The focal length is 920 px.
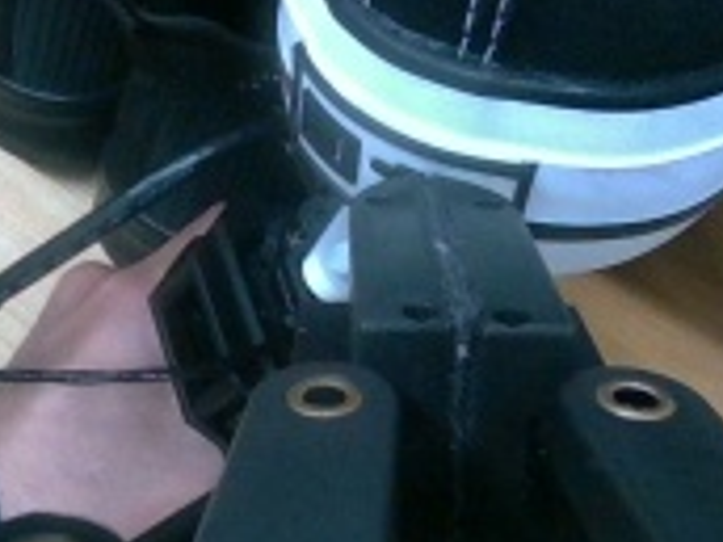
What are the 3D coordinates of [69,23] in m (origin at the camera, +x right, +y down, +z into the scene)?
(-0.100, -0.085, 0.304)

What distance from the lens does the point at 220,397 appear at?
0.710 feet

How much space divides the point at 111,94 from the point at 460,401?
0.277 metres

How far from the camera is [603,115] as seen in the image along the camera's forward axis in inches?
3.89

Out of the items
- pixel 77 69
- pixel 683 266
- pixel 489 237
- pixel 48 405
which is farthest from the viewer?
pixel 683 266

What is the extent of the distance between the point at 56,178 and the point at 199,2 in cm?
12.3

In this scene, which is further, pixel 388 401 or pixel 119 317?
pixel 119 317

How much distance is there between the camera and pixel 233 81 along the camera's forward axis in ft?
0.837

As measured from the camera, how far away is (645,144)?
0.345 feet

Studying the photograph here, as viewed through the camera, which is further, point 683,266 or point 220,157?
point 683,266

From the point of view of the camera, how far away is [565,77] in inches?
3.88

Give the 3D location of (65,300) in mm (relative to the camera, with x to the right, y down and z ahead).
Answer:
(-83, 8, 256)

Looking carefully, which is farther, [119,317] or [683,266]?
[683,266]

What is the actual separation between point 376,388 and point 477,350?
10 millimetres

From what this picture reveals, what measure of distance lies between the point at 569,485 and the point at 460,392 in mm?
13

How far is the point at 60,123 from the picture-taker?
1.074 feet

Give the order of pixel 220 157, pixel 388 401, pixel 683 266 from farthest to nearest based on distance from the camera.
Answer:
pixel 683 266, pixel 220 157, pixel 388 401

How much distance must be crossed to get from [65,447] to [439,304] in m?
0.178

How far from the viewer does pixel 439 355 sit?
0.080 metres

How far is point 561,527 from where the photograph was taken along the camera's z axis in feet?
0.260

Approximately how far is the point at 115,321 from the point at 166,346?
0.021 meters

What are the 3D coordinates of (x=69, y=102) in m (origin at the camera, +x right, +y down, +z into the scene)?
(-0.105, -0.061, 0.323)

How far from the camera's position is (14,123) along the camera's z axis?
330 mm
